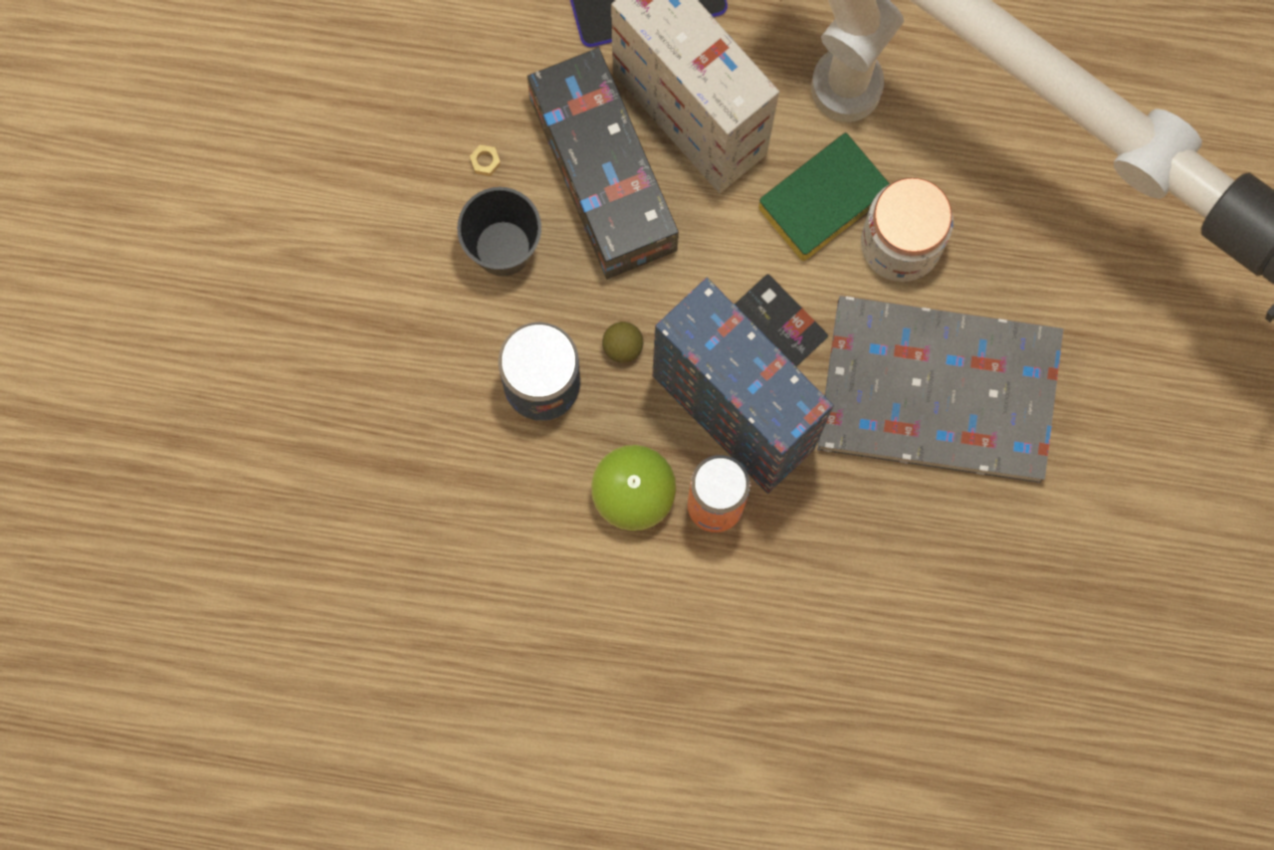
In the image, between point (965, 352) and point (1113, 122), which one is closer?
point (1113, 122)

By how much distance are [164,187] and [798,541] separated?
0.70 m

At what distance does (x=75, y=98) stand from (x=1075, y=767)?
115.6 cm

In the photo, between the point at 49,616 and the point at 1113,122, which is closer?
the point at 1113,122

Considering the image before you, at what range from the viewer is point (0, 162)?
2.52m

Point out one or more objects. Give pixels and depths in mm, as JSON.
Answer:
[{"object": "box", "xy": [738, 385], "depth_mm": 2255}, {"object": "book", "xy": [942, 389], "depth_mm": 2463}]

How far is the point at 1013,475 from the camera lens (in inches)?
96.87

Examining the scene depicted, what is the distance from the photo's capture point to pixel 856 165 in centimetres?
249.3

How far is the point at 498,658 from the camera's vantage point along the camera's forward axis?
8.004 feet

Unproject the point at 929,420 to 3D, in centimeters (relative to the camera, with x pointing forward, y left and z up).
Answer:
(245.7, -27.6, 0.4)

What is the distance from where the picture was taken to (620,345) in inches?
96.62

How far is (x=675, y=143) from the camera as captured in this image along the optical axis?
2528mm

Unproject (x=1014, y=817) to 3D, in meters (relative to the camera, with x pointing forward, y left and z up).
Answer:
(2.416, -0.351, -0.365)

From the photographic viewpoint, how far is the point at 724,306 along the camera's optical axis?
226.7cm

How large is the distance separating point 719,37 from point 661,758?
0.67m

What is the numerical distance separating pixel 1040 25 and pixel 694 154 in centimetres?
37.2

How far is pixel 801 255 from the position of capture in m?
2.49
